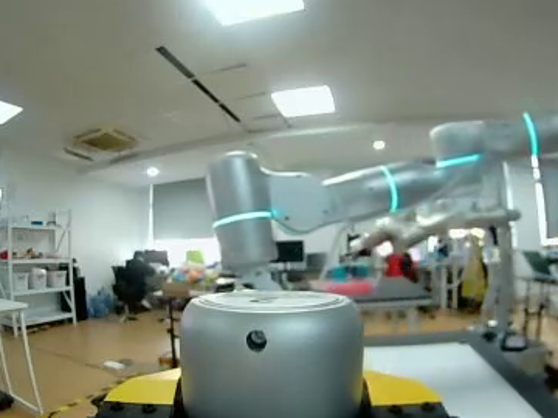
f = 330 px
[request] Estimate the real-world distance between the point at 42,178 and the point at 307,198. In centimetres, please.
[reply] It's about 506 cm.
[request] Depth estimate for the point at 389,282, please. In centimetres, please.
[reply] Around 204 cm.
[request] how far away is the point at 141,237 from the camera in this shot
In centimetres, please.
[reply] Roughly 559 cm from the viewpoint.
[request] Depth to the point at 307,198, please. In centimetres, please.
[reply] It's roughly 60 cm from the lens.
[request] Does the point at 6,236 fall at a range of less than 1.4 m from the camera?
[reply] No.
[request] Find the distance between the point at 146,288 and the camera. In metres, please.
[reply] Looks like 4.83 m.
